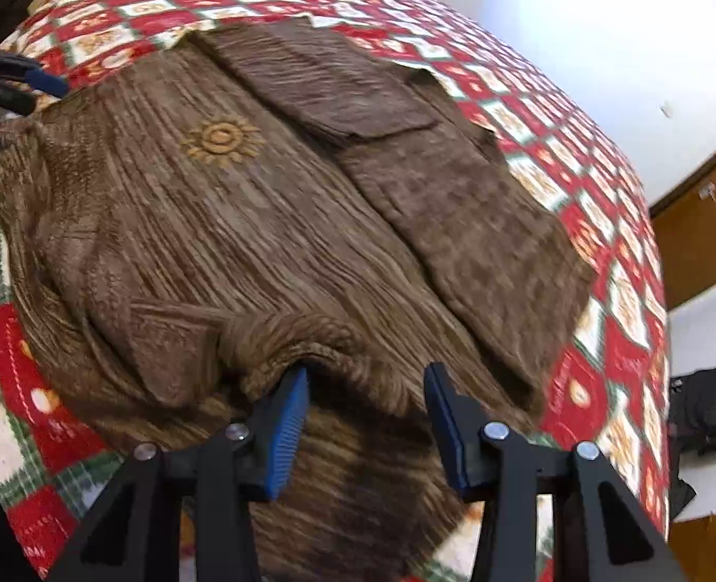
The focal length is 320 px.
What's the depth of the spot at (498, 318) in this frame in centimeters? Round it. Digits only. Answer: 17
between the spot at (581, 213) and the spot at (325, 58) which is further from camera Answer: spot at (581, 213)
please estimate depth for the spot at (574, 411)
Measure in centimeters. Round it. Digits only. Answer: 15
